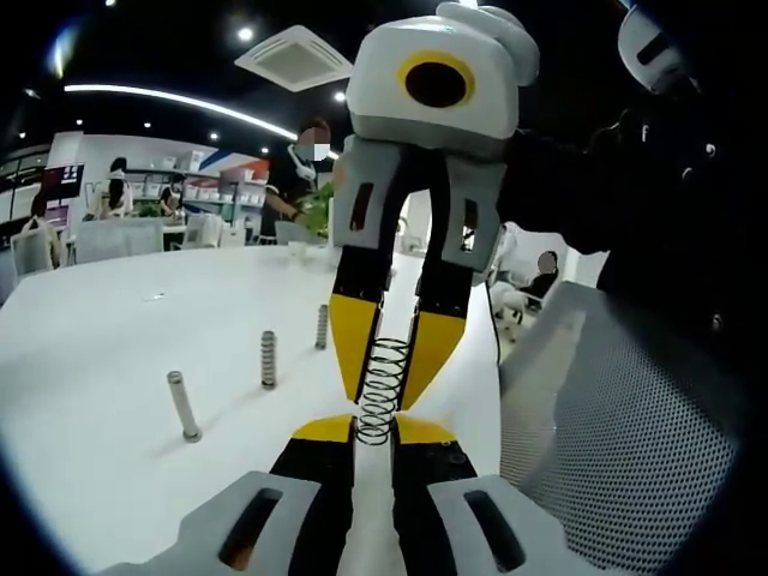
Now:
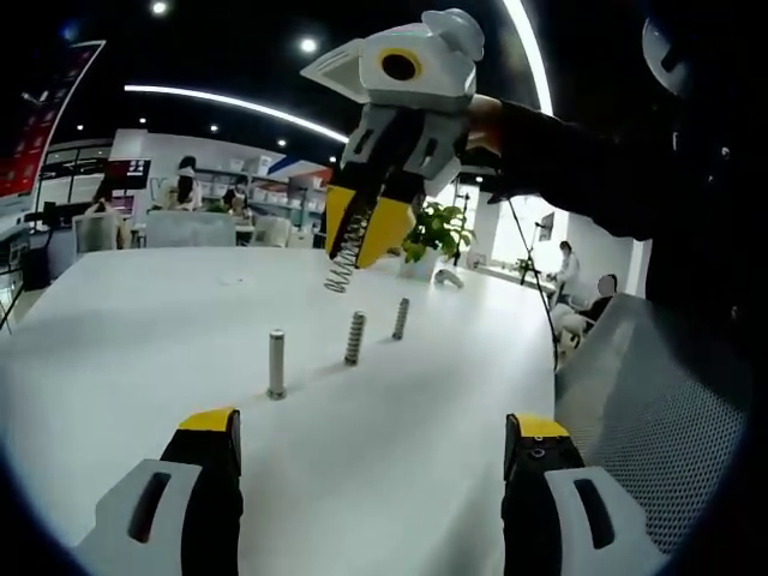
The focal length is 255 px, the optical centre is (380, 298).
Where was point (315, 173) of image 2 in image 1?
[246, 165]
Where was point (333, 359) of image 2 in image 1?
[253, 382]
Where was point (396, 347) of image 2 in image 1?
[320, 358]
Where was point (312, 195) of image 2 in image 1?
[244, 188]
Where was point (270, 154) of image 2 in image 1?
[202, 148]
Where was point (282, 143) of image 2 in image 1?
[214, 137]
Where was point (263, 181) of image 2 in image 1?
[195, 177]
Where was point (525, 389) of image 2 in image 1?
[464, 388]
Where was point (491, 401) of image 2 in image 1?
[427, 414]
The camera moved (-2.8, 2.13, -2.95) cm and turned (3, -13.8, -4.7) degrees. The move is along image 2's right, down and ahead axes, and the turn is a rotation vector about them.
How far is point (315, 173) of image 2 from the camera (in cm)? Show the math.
In image 1: (246, 165)
Lens distortion: too large to triangulate
Depth ≈ 438.7 cm
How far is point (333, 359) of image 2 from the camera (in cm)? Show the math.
In image 1: (253, 382)
Lens distortion: too large to triangulate
Depth ≈ 26.9 cm
